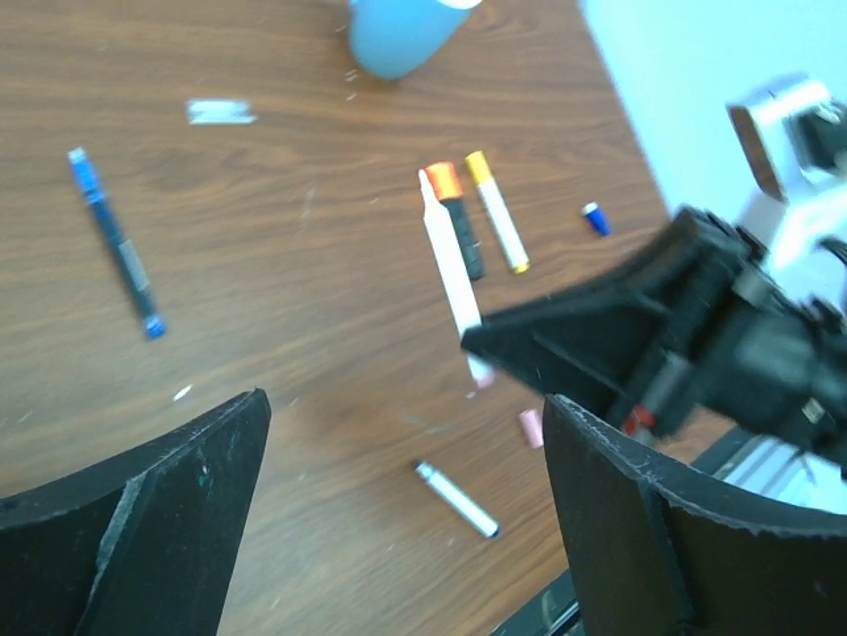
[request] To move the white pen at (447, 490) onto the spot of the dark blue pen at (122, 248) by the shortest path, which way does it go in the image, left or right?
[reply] left
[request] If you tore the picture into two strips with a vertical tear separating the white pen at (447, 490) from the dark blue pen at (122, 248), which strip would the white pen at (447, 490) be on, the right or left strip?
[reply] right
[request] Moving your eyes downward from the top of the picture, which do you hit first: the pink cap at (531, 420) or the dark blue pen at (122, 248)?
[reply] the dark blue pen
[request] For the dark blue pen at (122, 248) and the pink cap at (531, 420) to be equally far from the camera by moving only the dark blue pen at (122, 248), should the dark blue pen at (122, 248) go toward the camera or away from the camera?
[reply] away from the camera
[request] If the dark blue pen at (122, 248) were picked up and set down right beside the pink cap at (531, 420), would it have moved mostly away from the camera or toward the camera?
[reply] away from the camera
